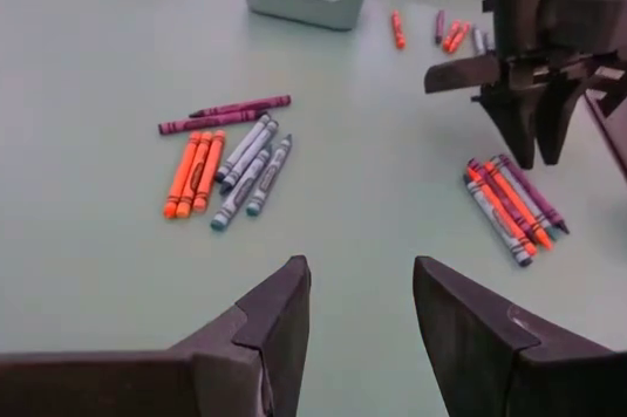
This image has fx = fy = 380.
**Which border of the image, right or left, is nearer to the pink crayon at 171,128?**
left

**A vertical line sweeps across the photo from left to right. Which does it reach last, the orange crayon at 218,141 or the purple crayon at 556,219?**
the purple crayon

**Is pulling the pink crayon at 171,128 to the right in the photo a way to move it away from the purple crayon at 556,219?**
no

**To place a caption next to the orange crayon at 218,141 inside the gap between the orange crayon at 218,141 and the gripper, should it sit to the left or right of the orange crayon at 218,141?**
right

